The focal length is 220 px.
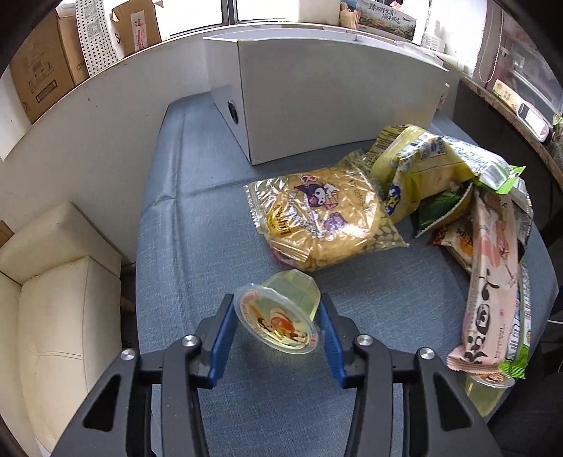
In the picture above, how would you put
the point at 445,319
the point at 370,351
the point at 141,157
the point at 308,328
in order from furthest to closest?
1. the point at 141,157
2. the point at 445,319
3. the point at 308,328
4. the point at 370,351

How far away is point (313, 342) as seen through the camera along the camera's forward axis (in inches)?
3.95

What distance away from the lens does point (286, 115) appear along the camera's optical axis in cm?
16.2

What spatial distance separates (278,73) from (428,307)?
20.8 centimetres

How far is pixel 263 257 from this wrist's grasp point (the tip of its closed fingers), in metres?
0.03

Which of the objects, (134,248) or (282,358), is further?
(134,248)

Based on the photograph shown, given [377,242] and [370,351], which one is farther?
[377,242]

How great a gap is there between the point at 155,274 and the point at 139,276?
0.055ft

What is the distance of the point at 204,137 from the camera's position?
0.23m

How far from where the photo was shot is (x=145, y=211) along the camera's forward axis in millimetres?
175

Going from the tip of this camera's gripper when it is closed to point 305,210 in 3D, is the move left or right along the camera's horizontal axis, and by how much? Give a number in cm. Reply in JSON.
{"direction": "right", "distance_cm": 1.9}

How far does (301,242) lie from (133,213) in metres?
0.60

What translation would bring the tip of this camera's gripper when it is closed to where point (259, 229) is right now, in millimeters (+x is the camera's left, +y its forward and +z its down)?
(12, 18, -45)

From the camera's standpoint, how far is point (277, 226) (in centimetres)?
14.2

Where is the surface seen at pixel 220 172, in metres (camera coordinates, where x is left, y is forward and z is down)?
(0.055, 0.194, -0.068)

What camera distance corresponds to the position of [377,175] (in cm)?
14.4

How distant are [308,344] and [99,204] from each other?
64.9cm

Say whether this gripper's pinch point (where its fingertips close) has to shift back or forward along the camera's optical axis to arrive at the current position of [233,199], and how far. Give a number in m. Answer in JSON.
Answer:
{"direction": "forward", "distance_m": 0.046}

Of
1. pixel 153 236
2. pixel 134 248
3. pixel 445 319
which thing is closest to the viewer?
pixel 445 319

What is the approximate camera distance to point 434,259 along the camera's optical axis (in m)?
0.15

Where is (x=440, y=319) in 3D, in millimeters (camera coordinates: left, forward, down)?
(-122, 121, 57)

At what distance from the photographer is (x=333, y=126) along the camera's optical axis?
190 mm

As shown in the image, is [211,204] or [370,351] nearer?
[370,351]

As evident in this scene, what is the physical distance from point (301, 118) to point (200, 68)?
0.967ft

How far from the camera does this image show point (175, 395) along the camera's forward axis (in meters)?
0.05

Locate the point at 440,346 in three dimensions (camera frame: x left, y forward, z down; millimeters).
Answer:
(-118, 111, 75)

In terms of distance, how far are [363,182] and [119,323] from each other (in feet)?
2.45
